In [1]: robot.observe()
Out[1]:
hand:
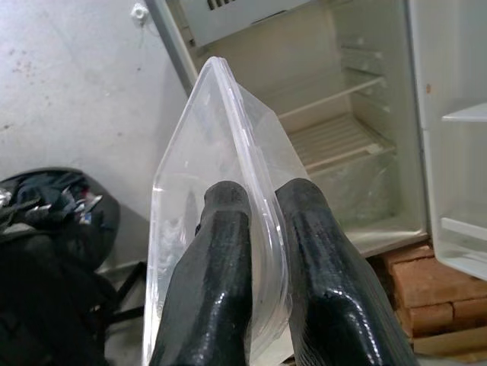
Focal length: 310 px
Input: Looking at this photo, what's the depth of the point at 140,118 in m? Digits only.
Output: 1.066
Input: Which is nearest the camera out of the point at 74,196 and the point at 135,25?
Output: point at 135,25
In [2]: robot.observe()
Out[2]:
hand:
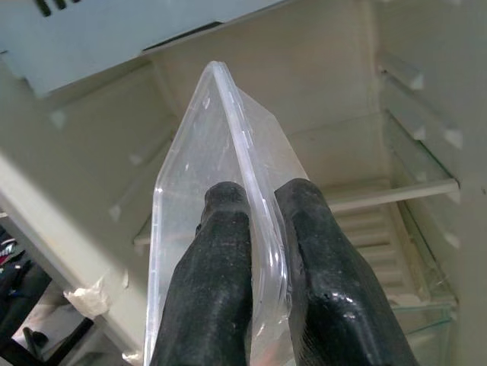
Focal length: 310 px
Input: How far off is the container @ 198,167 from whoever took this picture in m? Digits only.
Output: 0.188
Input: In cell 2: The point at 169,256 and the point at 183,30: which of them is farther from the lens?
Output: point at 183,30
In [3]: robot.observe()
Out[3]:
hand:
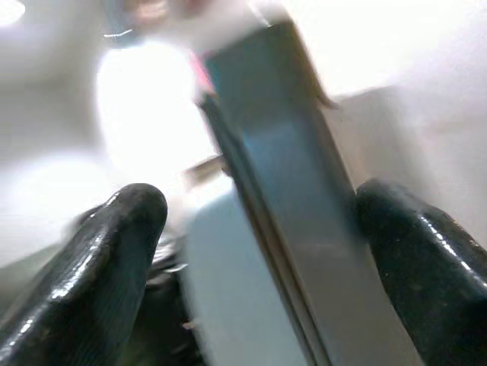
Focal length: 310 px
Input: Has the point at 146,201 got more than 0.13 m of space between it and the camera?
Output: No
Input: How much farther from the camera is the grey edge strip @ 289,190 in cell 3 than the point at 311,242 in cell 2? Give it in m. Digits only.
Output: 0.026
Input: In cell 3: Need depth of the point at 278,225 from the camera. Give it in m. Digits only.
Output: 0.095
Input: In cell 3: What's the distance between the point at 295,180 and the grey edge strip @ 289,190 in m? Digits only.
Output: 0.004
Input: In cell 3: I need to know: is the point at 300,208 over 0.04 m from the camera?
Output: Yes
